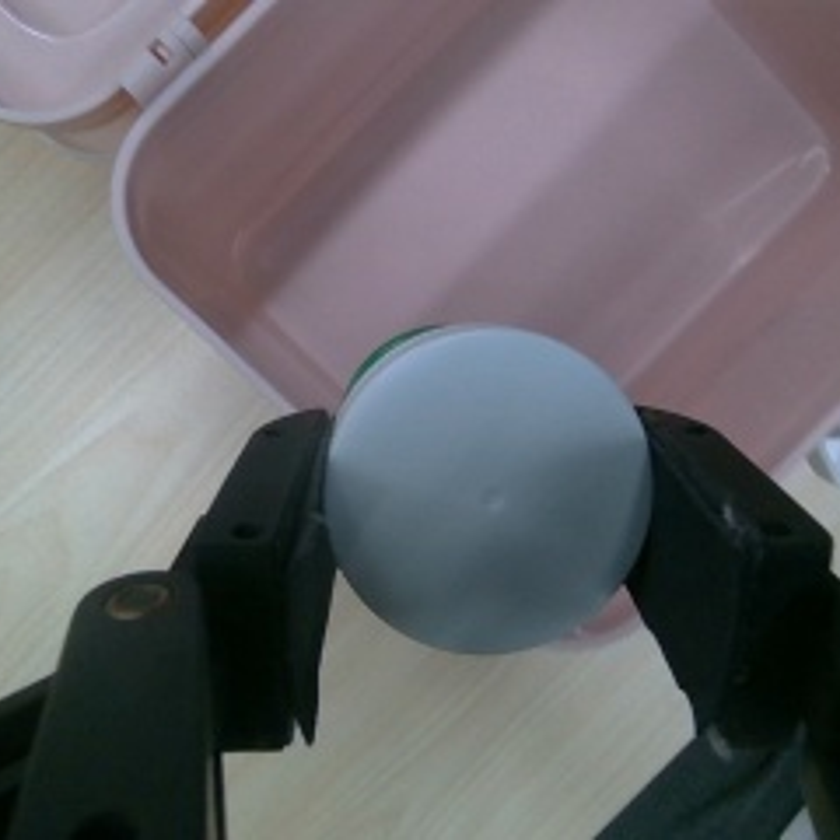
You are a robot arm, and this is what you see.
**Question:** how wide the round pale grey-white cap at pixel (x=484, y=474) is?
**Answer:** Approximately 4.0 cm.

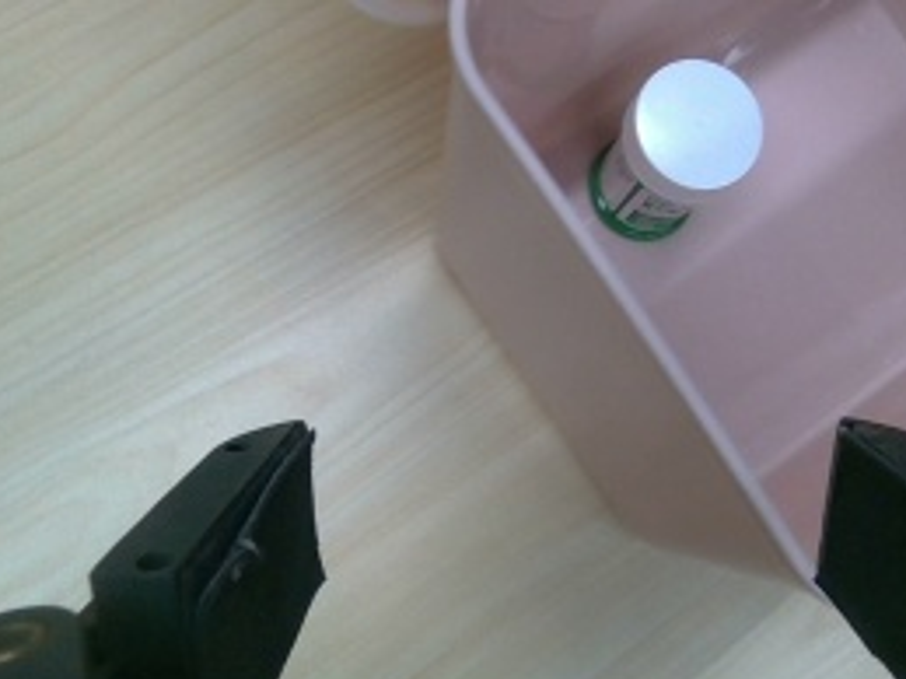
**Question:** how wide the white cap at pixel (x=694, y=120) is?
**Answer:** Approximately 4.2 cm.

